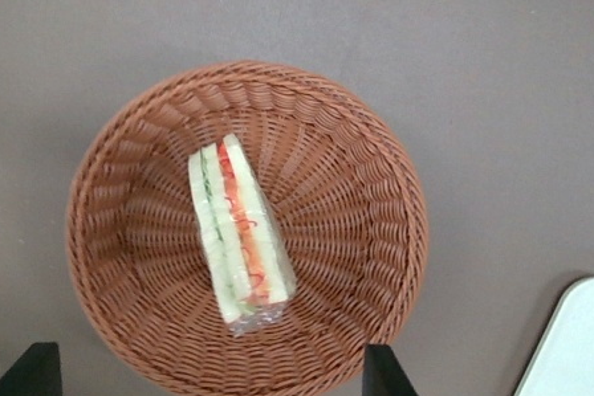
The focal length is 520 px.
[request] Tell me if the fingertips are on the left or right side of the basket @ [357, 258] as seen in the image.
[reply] left
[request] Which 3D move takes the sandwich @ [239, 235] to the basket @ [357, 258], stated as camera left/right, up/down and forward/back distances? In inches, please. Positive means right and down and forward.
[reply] [4.0, 1.2, 3.6]
